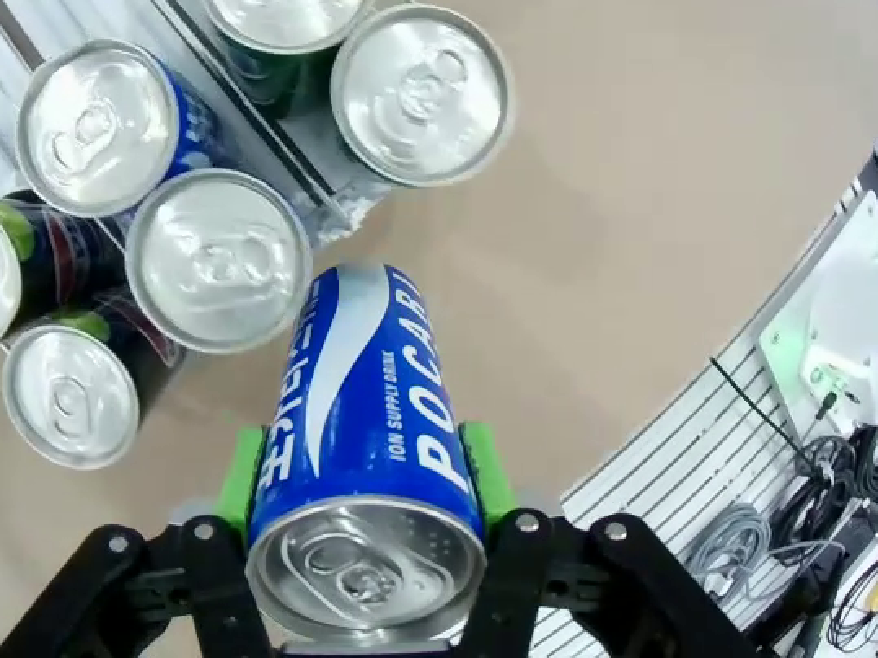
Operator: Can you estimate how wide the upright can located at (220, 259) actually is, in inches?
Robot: 2.0 inches
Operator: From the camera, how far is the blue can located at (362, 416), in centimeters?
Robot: 12.0 centimeters
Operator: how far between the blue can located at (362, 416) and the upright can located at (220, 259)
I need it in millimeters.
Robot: 65 millimeters
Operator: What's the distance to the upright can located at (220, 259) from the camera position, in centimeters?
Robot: 15.9 centimeters
